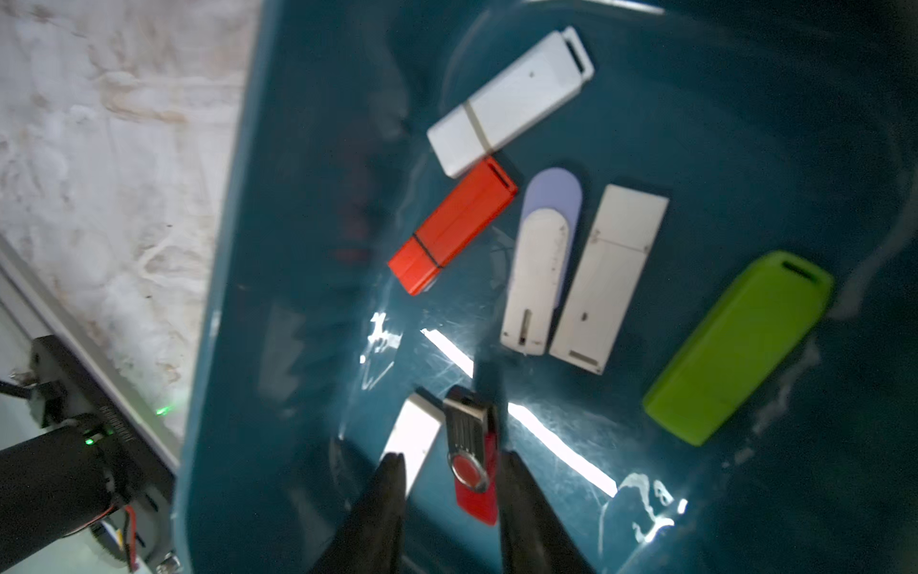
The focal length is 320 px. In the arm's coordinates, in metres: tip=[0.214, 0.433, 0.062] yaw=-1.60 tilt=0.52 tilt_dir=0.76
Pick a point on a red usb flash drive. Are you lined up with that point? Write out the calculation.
Red usb flash drive: pixel (469, 447)
Going straight down, the gripper lands at: (477, 429)
Error right in the picture ~ -0.004 m
Error up in the picture ~ -0.008 m
Picture right, in the arm's axes = (cos(yaw), sin(yaw)) = (cos(-1.60), sin(-1.60)) = (-0.029, -1.000)
Picture up, in the arm's axes = (-sin(yaw), cos(yaw)) = (1.000, -0.029)
Move = error right * picture right + error up * picture up = -0.004 * (-0.029, -1.000) + (-0.008) * (1.000, -0.029) = (-0.008, 0.004) m
Target = tip + move = (0.214, 0.433) + (-0.008, 0.004) = (0.206, 0.437) m
Length of the move = sqrt((-0.008)**2 + 0.004**2) = 0.009 m
Lined up (within 0.02 m)? 0.009 < 0.02, so yes
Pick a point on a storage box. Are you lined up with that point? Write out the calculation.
Storage box: pixel (298, 249)
Going straight down, the gripper lands at: (477, 429)
Error right in the picture ~ -0.050 m
Error up in the picture ~ 0.060 m
Picture right, in the arm's axes = (cos(yaw), sin(yaw)) = (cos(-1.60), sin(-1.60)) = (-0.029, -1.000)
Picture up, in the arm's axes = (-sin(yaw), cos(yaw)) = (1.000, -0.029)
Move = error right * picture right + error up * picture up = -0.050 * (-0.029, -1.000) + 0.060 * (1.000, -0.029) = (0.061, 0.048) m
Target = tip + move = (0.214, 0.433) + (0.061, 0.048) = (0.275, 0.481) m
Length of the move = sqrt(0.061**2 + 0.048**2) = 0.078 m
Lined up (within 0.02 m)? 0.078 >= 0.02, so no
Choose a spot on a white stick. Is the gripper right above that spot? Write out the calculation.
White stick: pixel (415, 436)
Going straight down, the gripper lands at: (477, 429)
Error right in the picture ~ -0.032 m
Error up in the picture ~ -0.015 m
Picture right, in the arm's axes = (cos(yaw), sin(yaw)) = (cos(-1.60), sin(-1.60)) = (-0.029, -1.000)
Picture up, in the arm's axes = (-sin(yaw), cos(yaw)) = (1.000, -0.029)
Move = error right * picture right + error up * picture up = -0.032 * (-0.029, -1.000) + (-0.015) * (1.000, -0.029) = (-0.014, 0.032) m
Target = tip + move = (0.214, 0.433) + (-0.014, 0.032) = (0.200, 0.465) m
Length of the move = sqrt((-0.014)**2 + 0.032**2) = 0.035 m
Lined up (within 0.02 m)? 0.035 >= 0.02, so no
